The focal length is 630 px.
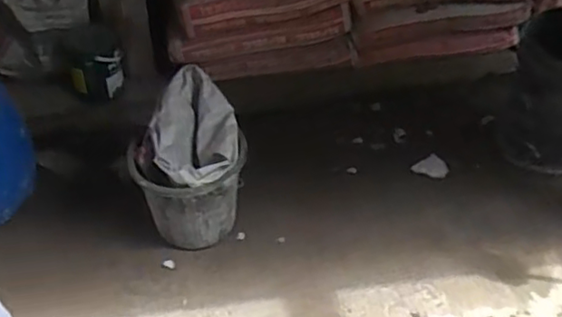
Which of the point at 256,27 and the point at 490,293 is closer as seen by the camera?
the point at 490,293

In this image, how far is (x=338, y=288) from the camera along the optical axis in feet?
5.455

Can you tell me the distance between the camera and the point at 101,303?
5.206 feet

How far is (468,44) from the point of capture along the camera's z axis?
2.143m

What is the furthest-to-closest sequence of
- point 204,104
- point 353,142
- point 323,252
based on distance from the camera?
point 353,142, point 323,252, point 204,104

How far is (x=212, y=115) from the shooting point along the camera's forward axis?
5.251 ft

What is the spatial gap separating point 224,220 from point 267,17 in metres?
0.621

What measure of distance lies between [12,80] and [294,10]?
3.010 feet

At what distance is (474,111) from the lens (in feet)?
6.817

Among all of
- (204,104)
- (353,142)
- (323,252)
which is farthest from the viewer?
(353,142)

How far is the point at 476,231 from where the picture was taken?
5.966 feet

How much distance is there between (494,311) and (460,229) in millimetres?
266

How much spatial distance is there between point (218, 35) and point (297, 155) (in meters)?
0.435

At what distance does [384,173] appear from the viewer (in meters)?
1.943

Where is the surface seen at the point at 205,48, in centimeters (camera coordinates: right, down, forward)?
(-23.4, -33.3, 190.1)

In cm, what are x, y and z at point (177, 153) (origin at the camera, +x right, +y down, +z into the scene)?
(-26.7, -1.4, 158.2)

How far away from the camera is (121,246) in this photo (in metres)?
1.724

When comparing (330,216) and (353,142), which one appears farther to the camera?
(353,142)

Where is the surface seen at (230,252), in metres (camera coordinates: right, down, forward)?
(-0.141, 0.254, 1.711)

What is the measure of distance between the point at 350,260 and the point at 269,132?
493 mm

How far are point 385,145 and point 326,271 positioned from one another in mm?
505

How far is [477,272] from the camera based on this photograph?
1.722 meters

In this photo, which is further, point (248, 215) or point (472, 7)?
point (472, 7)
